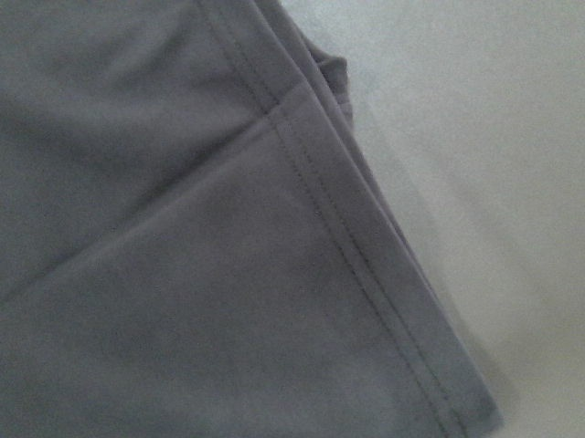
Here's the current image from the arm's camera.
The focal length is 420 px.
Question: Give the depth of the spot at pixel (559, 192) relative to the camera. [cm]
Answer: The depth is 15.9 centimeters.

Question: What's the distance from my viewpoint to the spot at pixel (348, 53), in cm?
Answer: It's about 17.1 centimeters away.

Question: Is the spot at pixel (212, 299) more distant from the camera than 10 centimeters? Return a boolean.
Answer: true

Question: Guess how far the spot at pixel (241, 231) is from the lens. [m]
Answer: Somewhere near 0.166 meters.

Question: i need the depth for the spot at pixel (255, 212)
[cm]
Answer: Approximately 16.7 centimeters.

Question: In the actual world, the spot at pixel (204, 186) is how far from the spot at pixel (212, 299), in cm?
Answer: 4.4 centimeters or so.

